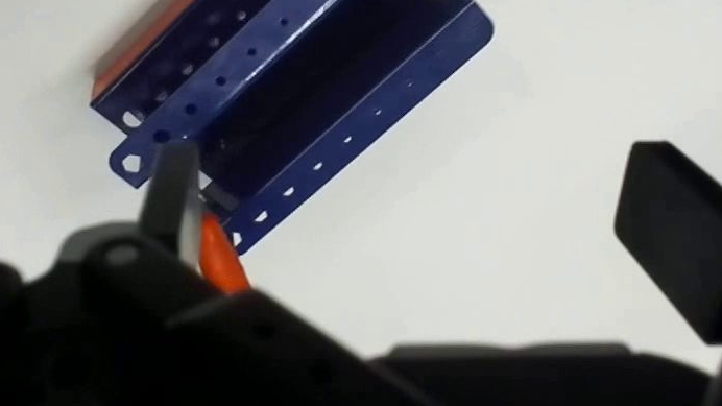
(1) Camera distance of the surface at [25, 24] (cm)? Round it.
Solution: 39 centimeters
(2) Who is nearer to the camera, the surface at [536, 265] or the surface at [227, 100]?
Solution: The surface at [227, 100]
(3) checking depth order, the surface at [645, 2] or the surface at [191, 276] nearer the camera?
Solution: The surface at [191, 276]
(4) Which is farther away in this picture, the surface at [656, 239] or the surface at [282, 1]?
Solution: The surface at [282, 1]
